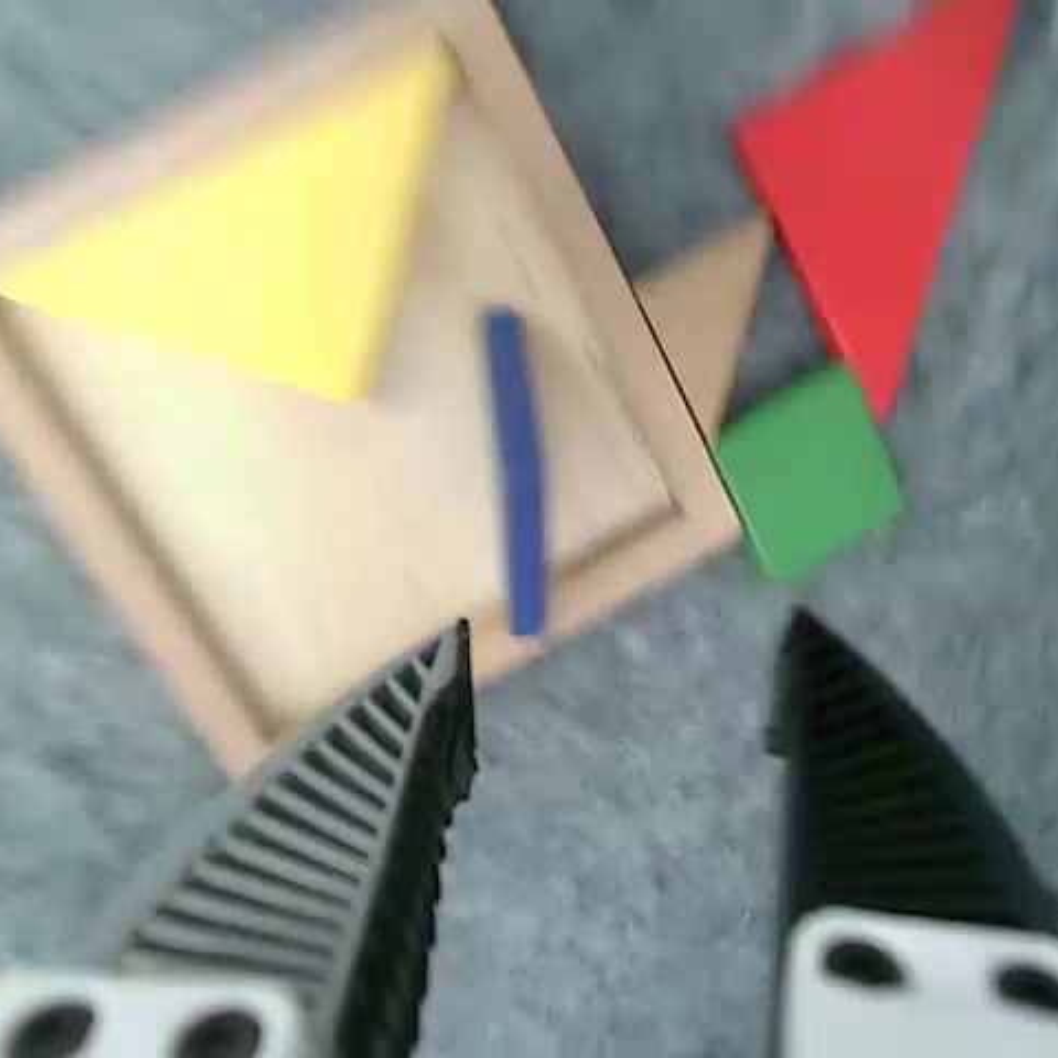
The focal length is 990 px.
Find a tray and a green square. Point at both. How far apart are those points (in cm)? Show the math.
Tray: pixel (591, 274), depth ≈ 20.8 cm
Green square: pixel (805, 468), depth ≈ 21.8 cm
Offset in the image plane ≈ 6.2 cm
Depth offset = 21.8 − 20.8 = 1.0 cm
Straight-line distance = √(offset in the image plane² + depth offset²) = √(6.2² + 1.0²) = 6.3 cm
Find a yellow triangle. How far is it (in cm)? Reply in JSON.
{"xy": [261, 245], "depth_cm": 19.0}
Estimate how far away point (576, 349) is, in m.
0.211
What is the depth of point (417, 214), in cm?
19.9
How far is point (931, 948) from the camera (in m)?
0.074
